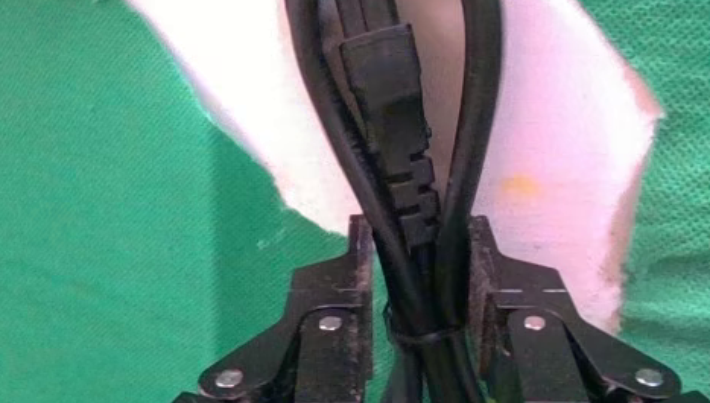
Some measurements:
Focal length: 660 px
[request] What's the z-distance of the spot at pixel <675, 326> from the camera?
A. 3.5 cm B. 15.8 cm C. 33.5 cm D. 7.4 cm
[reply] B
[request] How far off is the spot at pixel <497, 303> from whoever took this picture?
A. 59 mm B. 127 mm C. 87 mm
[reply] B
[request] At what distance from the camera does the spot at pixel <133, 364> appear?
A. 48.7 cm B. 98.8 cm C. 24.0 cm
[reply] C
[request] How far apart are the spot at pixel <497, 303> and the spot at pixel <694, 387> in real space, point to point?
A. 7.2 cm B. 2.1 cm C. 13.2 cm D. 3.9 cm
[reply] A
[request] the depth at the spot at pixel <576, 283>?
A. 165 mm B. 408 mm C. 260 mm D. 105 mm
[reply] A
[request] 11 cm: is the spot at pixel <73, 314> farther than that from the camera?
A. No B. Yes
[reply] B
